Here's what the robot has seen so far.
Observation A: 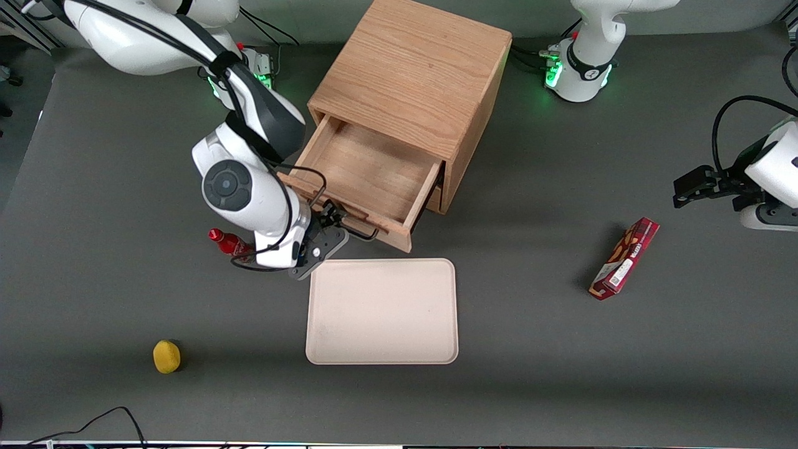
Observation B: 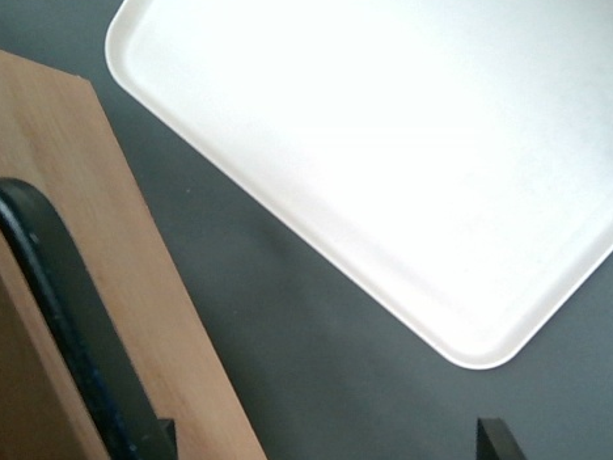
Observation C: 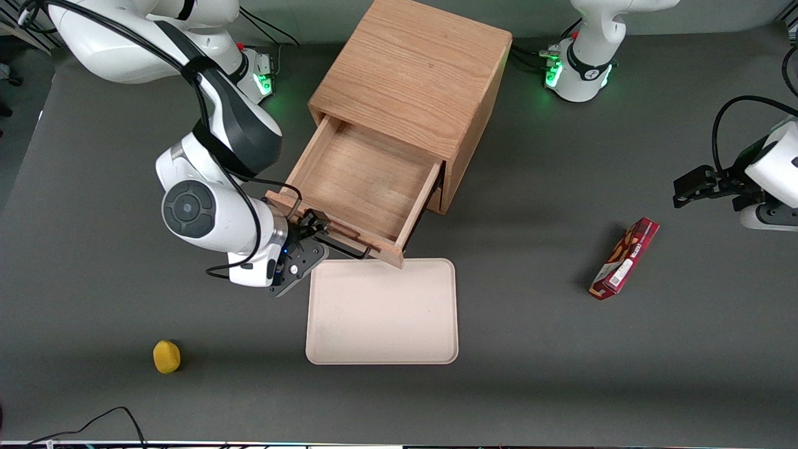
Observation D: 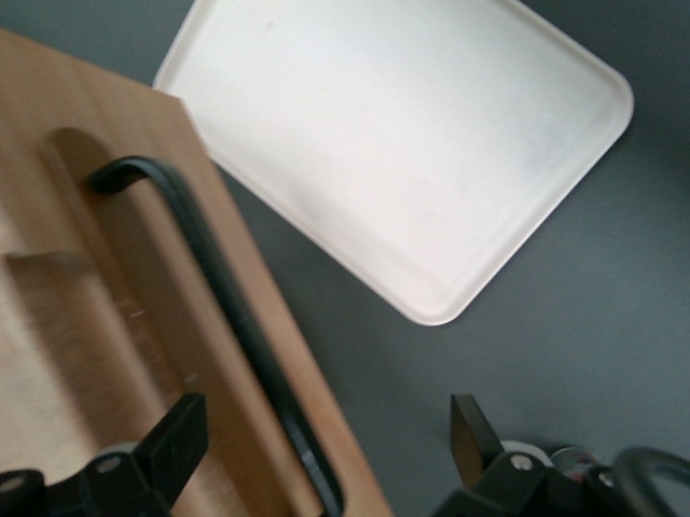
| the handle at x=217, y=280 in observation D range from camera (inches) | 5.9 |
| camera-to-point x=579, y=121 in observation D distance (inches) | 13.5 |
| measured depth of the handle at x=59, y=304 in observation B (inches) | 4.2 |
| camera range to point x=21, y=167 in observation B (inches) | 7.3 |
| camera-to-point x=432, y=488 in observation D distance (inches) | 17.4 |
